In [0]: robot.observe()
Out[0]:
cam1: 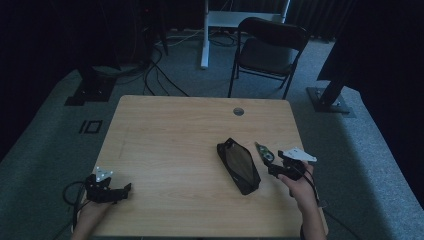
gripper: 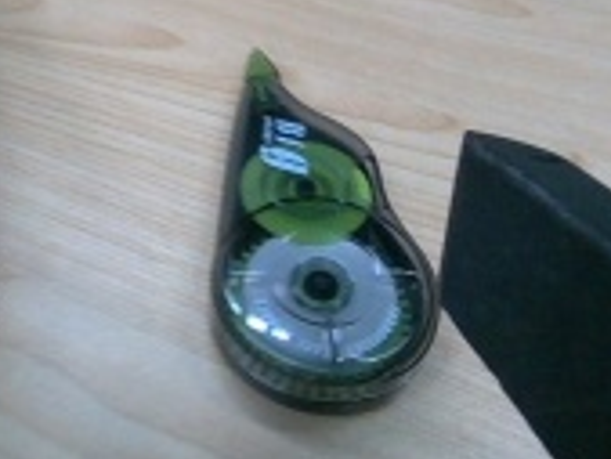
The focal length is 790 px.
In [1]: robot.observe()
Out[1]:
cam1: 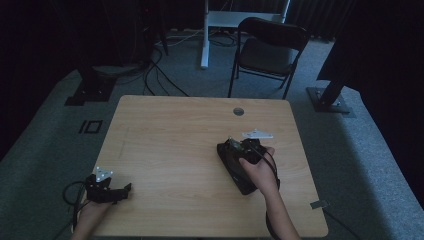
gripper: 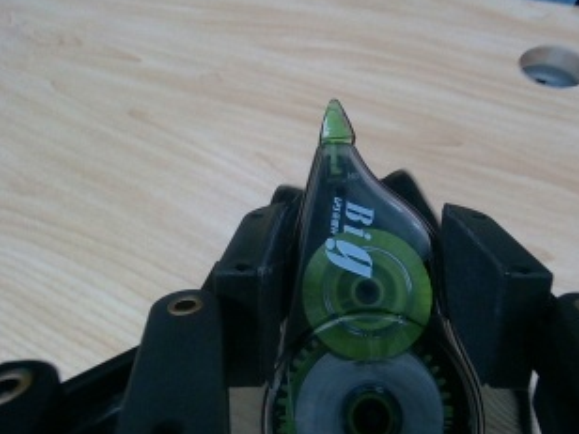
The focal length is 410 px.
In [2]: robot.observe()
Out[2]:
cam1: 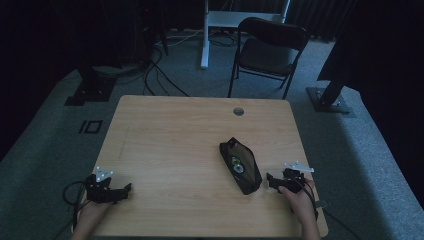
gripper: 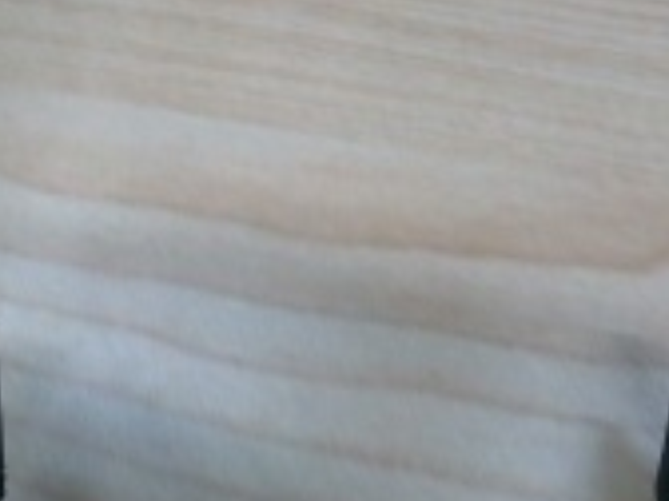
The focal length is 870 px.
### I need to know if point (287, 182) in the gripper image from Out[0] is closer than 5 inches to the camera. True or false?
False.

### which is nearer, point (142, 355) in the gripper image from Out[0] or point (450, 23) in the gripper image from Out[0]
point (142, 355) in the gripper image from Out[0]

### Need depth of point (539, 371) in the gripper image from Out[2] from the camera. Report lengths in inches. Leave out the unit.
4.4

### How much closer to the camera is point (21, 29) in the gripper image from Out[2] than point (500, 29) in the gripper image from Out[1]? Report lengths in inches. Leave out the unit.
6.9

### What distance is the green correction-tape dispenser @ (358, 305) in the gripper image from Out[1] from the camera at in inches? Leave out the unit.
3.0

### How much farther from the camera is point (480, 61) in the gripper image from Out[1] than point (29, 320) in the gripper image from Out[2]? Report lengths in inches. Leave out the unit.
7.4

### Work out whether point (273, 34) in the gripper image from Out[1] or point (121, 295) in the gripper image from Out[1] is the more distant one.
point (273, 34) in the gripper image from Out[1]

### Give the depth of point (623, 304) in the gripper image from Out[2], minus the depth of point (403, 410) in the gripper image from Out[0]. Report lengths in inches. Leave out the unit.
-2.3

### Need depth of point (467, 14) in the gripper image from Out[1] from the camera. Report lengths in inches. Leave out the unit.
13.3

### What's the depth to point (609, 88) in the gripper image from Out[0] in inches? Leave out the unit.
9.6

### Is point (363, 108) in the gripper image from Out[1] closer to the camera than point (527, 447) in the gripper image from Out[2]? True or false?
False.

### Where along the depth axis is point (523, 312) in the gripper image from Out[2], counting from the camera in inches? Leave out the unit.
4.6

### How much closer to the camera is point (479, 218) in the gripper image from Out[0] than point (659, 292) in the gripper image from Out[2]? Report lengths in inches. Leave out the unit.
0.8

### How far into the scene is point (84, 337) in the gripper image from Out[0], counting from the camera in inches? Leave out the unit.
6.9

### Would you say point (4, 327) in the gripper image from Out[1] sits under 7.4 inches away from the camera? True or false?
False.

